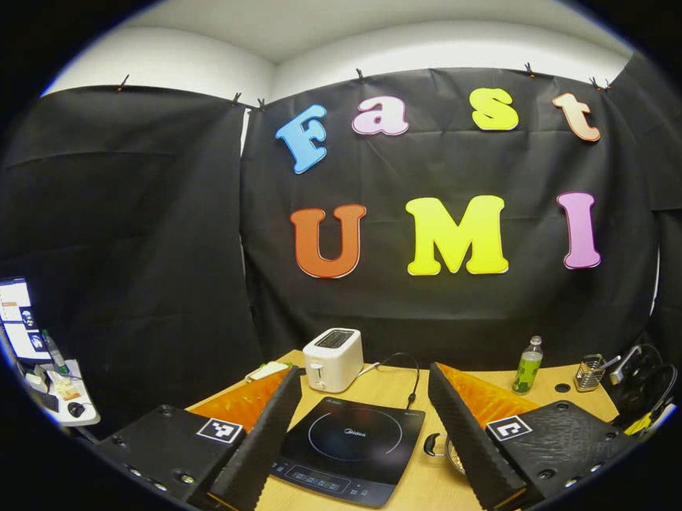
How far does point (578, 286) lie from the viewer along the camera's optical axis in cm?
54.2

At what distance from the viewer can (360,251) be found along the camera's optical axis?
873 millimetres

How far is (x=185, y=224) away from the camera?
0.872m

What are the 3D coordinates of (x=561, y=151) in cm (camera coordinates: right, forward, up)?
(73.8, 54.2, 42.0)

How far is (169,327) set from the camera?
0.759 m

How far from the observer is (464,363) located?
0.720 metres

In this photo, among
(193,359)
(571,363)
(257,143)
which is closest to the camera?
(571,363)

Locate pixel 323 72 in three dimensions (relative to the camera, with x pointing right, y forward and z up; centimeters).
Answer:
(-14.0, 106.6, 116.8)

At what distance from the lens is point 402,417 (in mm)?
434

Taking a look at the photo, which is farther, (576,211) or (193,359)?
(193,359)

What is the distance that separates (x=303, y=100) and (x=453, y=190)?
84.8 cm

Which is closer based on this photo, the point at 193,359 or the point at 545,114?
the point at 545,114

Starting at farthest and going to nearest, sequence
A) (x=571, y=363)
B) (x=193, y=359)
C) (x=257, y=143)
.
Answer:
(x=257, y=143)
(x=193, y=359)
(x=571, y=363)

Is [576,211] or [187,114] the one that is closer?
[576,211]

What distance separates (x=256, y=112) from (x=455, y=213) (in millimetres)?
1168

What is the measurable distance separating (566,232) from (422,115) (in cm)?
68.8

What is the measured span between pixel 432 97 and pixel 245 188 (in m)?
0.927

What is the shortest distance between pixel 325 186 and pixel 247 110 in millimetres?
822

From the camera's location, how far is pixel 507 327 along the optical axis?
2.158ft

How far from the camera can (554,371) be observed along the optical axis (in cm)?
47.6

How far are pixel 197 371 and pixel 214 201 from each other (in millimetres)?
806

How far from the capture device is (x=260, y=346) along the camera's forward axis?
3.461 feet

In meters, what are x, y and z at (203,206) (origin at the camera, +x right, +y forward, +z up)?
(-0.586, 0.937, 0.235)
